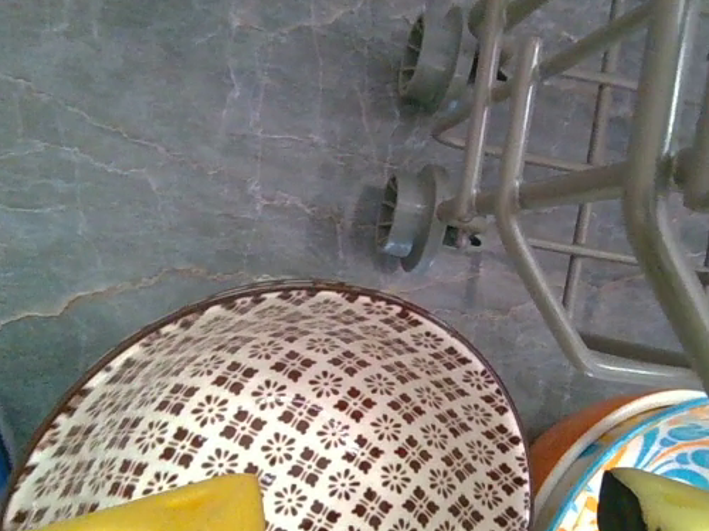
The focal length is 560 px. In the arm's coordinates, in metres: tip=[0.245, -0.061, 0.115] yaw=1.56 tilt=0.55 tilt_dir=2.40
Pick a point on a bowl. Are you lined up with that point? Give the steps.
Bowl: pixel (373, 425)
Spot straight below the gripper: (330, 396)
Error right in the picture ≈ 0.013 m
Error up in the picture ≈ -0.010 m
Picture right, in the arm's axes = (cos(yaw), sin(yaw)) = (cos(1.56), sin(1.56)) = (0.011, 1.000)
Picture up, in the arm's axes = (-sin(yaw), cos(yaw)) = (-1.000, 0.011)
Move = error right × picture right + error up × picture up = 0.013 × (0.011, 1.000) + (-0.010) × (-1.000, 0.011) = (0.010, 0.013) m
Target = tip + move = (0.245, -0.061) + (0.010, 0.013) = (0.255, -0.048) m
Length of the move = √(0.010² + 0.013²) = 0.016 m
Lined up (within 0.02 m)? 0.016 < 0.02, so yes
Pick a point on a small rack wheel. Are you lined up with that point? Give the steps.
Small rack wheel: pixel (407, 231)
Spot straight below the gripper: (330, 396)
Error right in the picture ≈ 0.025 m
Error up in the picture ≈ 0.050 m
Picture right, in the arm's axes = (cos(yaw), sin(yaw)) = (cos(1.56), sin(1.56)) = (0.011, 1.000)
Picture up, in the arm's axes = (-sin(yaw), cos(yaw)) = (-1.000, 0.011)
Move = error right × picture right + error up × picture up = 0.025 × (0.011, 1.000) + 0.050 × (-1.000, 0.011) = (-0.050, 0.026) m
Target = tip + move = (0.245, -0.061) + (-0.050, 0.026) = (0.195, -0.035) m
Length of the move = √((-0.050)² + 0.026²) = 0.056 m
Lined up (within 0.02 m)? 0.056 ≥ 0.02, so no
